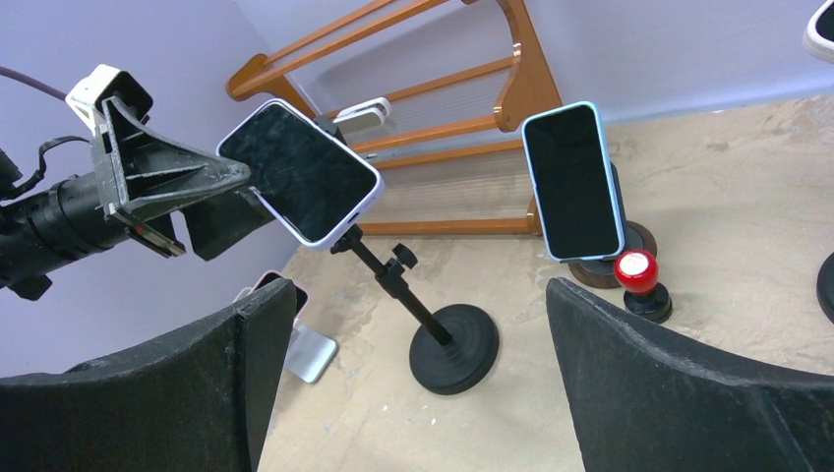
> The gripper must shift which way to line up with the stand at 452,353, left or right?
Right.
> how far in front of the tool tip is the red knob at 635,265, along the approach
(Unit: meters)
About 0.133 m.
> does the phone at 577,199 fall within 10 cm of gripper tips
No.
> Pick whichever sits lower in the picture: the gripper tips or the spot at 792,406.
The spot at 792,406.
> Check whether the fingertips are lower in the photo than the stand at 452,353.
No.
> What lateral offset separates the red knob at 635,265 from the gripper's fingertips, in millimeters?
Right: 184 mm.
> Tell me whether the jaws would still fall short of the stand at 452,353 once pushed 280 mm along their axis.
No.
